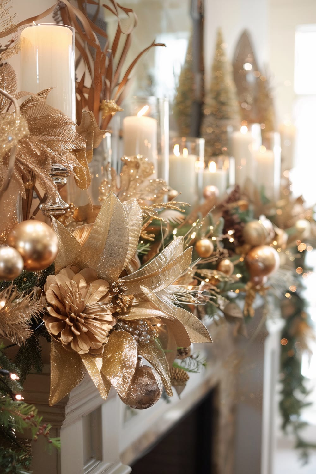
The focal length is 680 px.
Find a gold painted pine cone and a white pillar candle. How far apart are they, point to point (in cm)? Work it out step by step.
Gold painted pine cone: pixel (79, 310), depth ≈ 79.1 cm
White pillar candle: pixel (50, 65), depth ≈ 91.4 cm
Difference across the image ≈ 32.0 cm
Depth difference = 91.4 - 79.1 = 12.3 cm
Straight-line distance = sqrt(difference across the image^2 + depth difference^2) = sqrt(32.0^2 + 12.3^2) = 34.3 cm
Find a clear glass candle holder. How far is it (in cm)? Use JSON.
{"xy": [148, 131], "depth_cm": 122.7}
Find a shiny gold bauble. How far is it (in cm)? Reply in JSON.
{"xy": [143, 387], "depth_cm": 82.2}
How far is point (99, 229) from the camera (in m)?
0.838
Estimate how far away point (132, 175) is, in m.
1.093
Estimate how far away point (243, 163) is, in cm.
176.3
